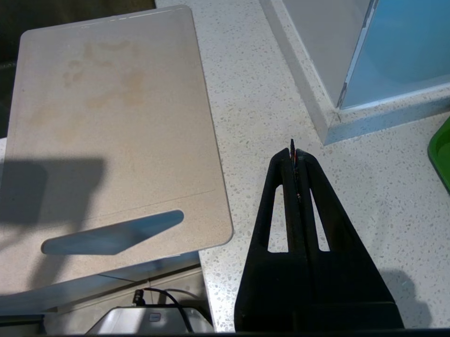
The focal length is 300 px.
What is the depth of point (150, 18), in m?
0.453
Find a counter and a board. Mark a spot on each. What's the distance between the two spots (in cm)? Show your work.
Counter: at (377, 206), depth ≈ 32.9 cm
Board: at (105, 141), depth ≈ 35.7 cm
Gap in the image plane ≈ 32.3 cm
Depth gap = 35.7 − 32.9 = 2.8 cm
Distance = √(gap in the image plane² + depth gap²) = √(32.3² + 2.8²) = 32.4 cm
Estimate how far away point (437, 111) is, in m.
0.373
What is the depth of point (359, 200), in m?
0.332
